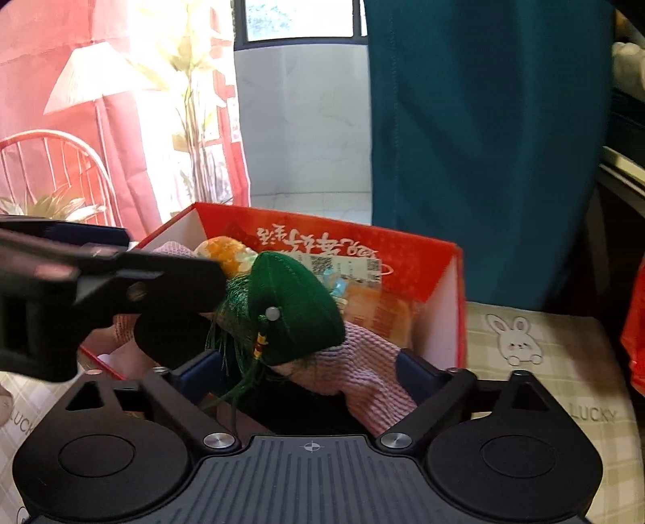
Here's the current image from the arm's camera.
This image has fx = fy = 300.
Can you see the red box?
yes

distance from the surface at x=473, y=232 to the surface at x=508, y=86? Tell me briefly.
About 7 inches.

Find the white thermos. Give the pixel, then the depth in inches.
I can't find the white thermos in this picture.

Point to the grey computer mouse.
I don't see a grey computer mouse.

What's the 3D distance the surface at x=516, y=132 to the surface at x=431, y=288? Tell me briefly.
About 8 inches.

